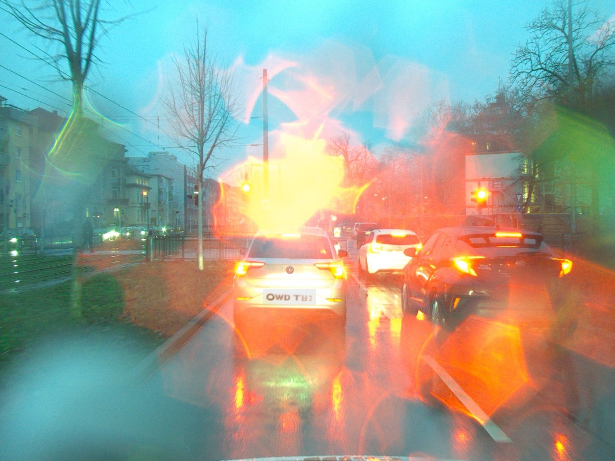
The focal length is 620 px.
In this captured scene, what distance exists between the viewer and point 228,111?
1831 cm

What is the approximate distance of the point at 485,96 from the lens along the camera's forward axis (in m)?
18.1

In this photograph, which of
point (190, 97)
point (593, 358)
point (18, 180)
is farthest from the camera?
point (18, 180)

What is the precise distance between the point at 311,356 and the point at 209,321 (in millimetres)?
1533

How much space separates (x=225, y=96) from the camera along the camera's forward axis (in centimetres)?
1801

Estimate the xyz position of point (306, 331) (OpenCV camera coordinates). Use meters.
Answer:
(-0.02, 1.36, 8.74)

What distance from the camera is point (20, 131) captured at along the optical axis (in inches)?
3068

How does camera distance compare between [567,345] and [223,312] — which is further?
[223,312]

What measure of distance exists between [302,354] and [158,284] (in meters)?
6.91

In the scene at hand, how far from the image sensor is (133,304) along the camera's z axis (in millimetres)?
10900

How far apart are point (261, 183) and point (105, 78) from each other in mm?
26964

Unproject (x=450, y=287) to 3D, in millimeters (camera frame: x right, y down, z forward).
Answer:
(1752, 672, 7588)

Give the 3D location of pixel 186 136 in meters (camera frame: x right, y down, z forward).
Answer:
(-3.48, -2.59, 17.89)

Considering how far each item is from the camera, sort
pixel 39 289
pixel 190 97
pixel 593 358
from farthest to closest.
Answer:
pixel 190 97 → pixel 39 289 → pixel 593 358

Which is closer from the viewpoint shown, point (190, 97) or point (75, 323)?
point (75, 323)

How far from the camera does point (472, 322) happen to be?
744 centimetres

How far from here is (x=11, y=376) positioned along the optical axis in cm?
600

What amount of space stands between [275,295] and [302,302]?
1.34ft

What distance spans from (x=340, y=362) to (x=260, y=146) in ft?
90.1

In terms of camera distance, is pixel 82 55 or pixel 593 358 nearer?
pixel 593 358

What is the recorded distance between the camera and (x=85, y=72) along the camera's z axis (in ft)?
27.8

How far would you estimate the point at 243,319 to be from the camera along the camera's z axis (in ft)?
28.9

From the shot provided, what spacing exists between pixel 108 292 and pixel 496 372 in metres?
8.67
